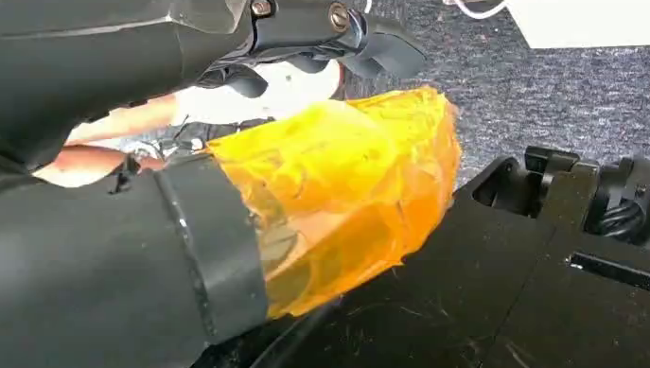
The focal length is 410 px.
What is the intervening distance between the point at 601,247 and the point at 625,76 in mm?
538

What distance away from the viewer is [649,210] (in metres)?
0.185

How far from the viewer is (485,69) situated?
67.0 centimetres

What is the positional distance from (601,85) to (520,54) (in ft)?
0.406

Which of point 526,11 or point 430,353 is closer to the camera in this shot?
point 430,353

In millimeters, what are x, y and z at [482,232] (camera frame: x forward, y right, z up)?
(161, 62, -19)

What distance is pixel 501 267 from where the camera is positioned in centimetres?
14.2

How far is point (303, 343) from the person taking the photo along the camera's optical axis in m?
0.120

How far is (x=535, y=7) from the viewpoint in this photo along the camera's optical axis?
0.509 metres

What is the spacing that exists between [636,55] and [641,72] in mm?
25

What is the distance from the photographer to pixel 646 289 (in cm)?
13.5

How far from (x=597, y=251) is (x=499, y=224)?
0.111 feet

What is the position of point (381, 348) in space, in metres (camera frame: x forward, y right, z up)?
(0.117, 0.016, -0.047)

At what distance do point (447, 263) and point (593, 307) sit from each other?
44 mm

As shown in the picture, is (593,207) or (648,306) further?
(593,207)

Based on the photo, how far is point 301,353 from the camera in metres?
0.117

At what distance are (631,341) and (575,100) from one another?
57.7cm

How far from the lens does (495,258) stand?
14.7 cm

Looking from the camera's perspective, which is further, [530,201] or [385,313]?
[530,201]

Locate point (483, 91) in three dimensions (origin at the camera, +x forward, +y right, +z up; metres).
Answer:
(0.672, 0.261, 0.154)

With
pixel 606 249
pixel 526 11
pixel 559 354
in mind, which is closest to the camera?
pixel 559 354

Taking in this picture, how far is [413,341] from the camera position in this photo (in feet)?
0.386

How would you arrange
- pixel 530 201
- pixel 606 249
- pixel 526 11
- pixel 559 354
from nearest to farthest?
1. pixel 559 354
2. pixel 606 249
3. pixel 530 201
4. pixel 526 11
